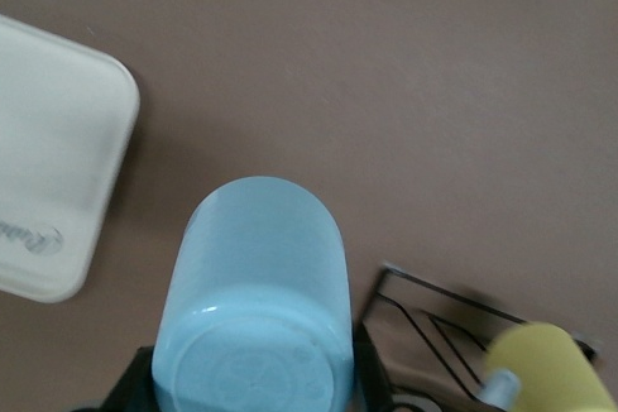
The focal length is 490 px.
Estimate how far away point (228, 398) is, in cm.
13.4
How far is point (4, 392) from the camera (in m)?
0.449
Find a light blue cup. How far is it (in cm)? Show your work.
Position in the image: (252, 360)
Opposite edges: (162, 321), (350, 321)
Size in pixels = 350 - 162 = 188 px
Real size ≈ 5.4 cm
Distance from the camera = focal length * real size / size in pixels = 490 * 5.4 / 188 = 14.1 cm
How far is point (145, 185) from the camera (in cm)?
42.2
